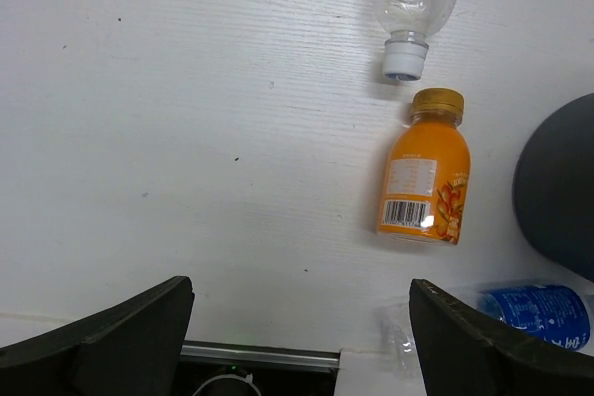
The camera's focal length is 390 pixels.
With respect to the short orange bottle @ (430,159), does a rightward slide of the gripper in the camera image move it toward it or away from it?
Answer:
Toward it
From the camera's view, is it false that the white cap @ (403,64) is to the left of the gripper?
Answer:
Yes
